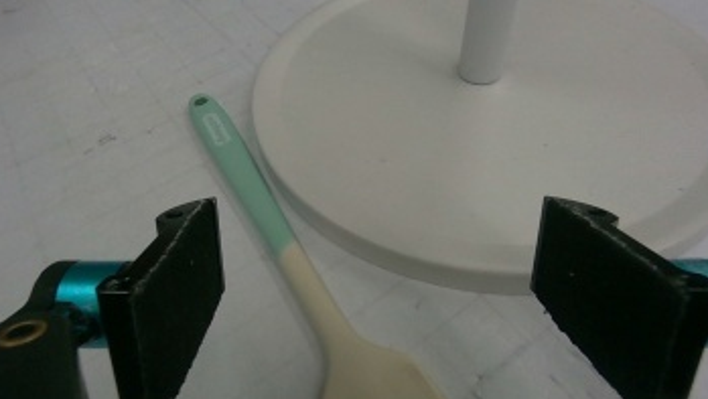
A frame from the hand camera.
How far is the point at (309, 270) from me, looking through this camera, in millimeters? 148 mm, roughly.
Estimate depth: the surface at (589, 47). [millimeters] Approximately 214 mm.
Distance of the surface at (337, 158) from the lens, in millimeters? Somewhere near 176 mm.
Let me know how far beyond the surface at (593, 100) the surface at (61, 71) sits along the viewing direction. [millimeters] Around 53 mm, I think.
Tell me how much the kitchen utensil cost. Can't tell from the photo.
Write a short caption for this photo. Two-tone utensil beside a round white base
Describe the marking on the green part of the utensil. A small, pale rectangular outline
